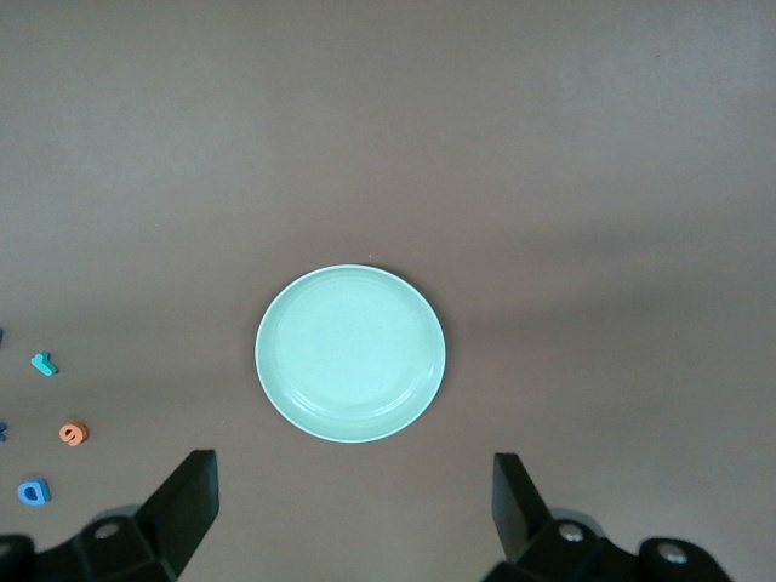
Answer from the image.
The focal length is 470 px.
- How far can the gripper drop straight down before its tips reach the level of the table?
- Approx. 13.2 inches
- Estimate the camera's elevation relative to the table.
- Approx. 18.9 inches
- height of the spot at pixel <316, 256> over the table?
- Approx. 0.0 inches
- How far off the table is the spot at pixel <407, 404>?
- Approx. 0.6 inches
